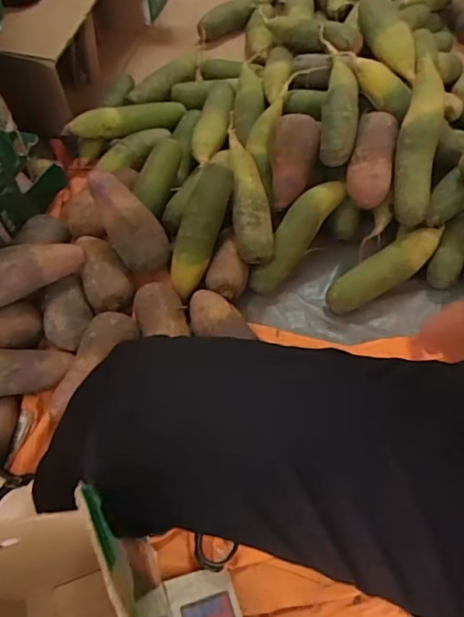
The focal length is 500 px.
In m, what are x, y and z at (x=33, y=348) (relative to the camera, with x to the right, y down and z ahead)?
(-0.289, 0.059, 0.715)

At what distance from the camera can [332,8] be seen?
108.1 cm

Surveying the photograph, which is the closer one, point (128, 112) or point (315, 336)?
point (315, 336)

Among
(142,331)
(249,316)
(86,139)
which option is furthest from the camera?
(86,139)

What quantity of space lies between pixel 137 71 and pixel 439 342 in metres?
0.891

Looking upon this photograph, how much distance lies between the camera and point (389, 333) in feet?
2.492

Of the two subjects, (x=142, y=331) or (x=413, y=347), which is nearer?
(x=413, y=347)

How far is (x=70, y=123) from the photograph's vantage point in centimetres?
87.3

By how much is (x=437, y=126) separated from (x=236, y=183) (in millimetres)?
295

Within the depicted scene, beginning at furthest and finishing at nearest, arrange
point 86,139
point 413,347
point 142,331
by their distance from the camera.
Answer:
point 86,139
point 142,331
point 413,347

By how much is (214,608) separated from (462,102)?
0.854 metres

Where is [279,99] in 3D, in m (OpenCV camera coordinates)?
(0.074, -0.329, 0.793)

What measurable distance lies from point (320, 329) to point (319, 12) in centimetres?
75.0

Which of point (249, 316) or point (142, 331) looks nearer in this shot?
point (142, 331)

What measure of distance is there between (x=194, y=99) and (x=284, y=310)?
0.469 metres

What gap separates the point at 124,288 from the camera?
29.25 inches

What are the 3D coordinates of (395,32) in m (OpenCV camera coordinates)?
(0.267, -0.451, 0.830)

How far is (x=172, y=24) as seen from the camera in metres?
1.233

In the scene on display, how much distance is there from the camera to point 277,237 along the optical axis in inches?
29.69

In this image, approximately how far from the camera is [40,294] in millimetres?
746

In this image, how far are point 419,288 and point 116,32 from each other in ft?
2.683

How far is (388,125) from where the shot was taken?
756mm

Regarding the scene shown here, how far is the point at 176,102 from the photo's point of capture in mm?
950
